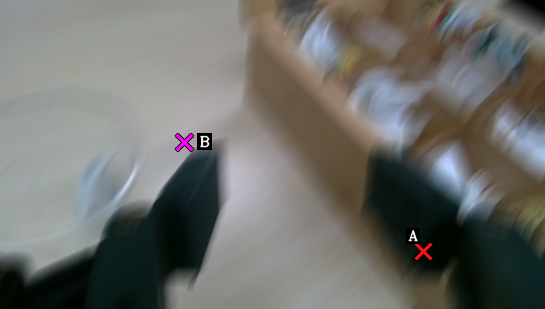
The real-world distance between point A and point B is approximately 20.0 cm.
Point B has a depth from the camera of 23.4 cm.
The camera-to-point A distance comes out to 7.2 cm.
